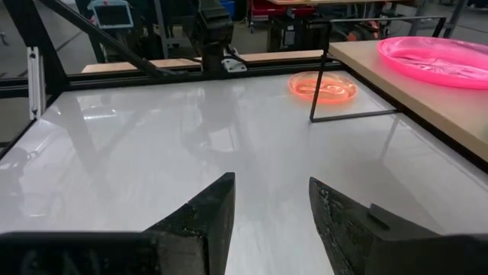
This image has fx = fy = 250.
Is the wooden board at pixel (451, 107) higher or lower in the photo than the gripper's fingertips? Higher
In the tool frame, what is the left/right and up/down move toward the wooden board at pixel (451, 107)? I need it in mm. 177 millimeters right, then 4 millimeters up
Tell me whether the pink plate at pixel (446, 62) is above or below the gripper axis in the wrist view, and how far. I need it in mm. 38 millimeters up
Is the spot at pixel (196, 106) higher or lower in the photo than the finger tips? Higher
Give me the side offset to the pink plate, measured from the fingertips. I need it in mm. 236 millimeters right
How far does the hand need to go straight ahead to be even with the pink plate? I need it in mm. Around 218 millimeters
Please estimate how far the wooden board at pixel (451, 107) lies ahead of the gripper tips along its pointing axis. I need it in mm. Around 122 millimeters
